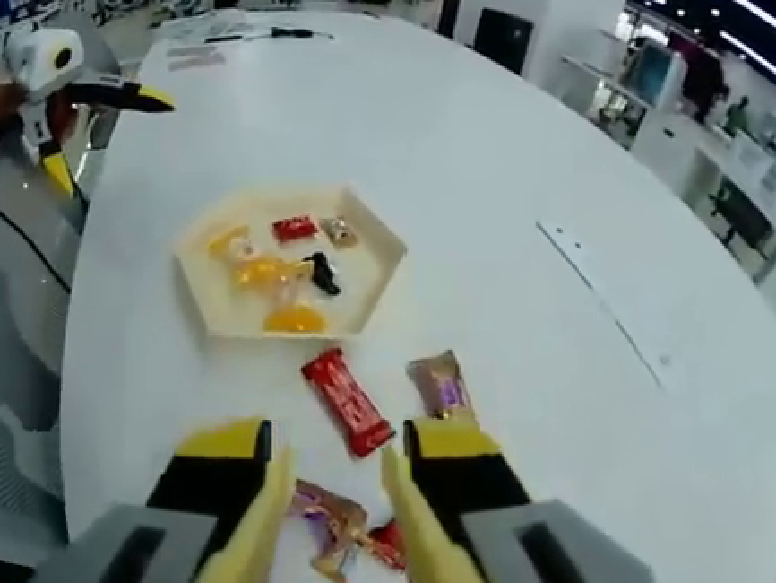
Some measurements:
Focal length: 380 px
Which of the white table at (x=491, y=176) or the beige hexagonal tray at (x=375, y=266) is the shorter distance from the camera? the beige hexagonal tray
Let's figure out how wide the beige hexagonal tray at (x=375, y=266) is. 21 centimeters
